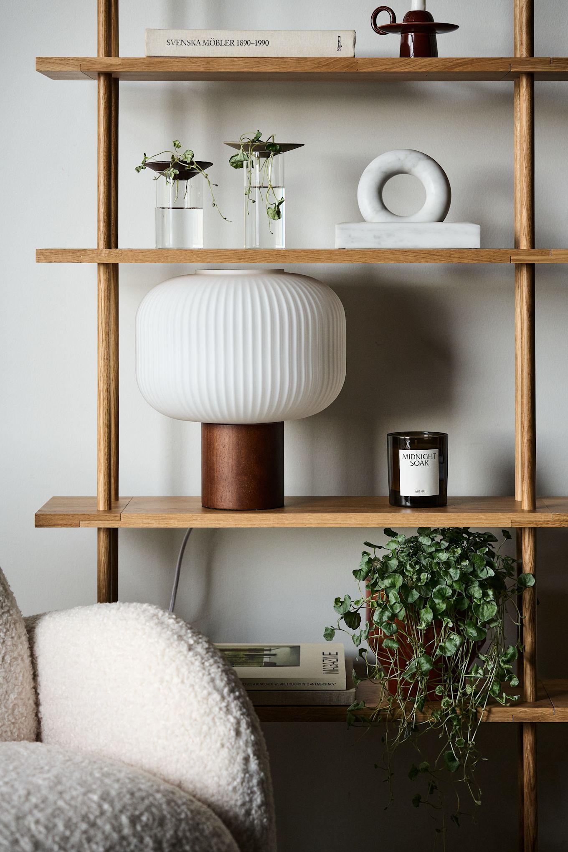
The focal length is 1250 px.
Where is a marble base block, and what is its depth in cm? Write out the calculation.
Pixel: (407, 235)
Endpoints: (335, 235), (480, 235)
Apparent size = 480 - 335 = 145 px
Physical size: about 19.7 cm
Depth = focal length * physical size / apparent size = 1250 * 19.7 / 145 = 169.8 cm
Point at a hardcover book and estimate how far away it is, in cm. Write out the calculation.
Pixel: (249, 44)
Endpoints: (145, 44), (353, 44)
Apparent size = 353 - 145 = 208 px
Physical size: about 28.2 cm
Depth = focal length * physical size / apparent size = 1250 * 28.2 / 208 = 169.5 cm
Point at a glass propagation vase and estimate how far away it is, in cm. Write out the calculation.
Pixel: (262, 200)
Endpoints: (264, 155), (264, 248)
Apparent size = 248 - 155 = 93 px
Physical size: about 12.9 cm
Depth = focal length * physical size / apparent size = 1250 * 12.9 / 93 = 173.4 cm
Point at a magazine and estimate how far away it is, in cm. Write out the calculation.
Pixel: (288, 665)
Endpoints: (226, 659), (344, 668)
Apparent size = sqrt((344 - 226)^2 + (668 - 659)^2) = 118 px
Physical size: about 17.0 cm
Depth = focal length * physical size / apparent size = 1250 * 17.0 / 118 = 180.1 cm
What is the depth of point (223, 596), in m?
1.972
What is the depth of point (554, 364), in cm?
194.2
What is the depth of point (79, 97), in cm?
190.7
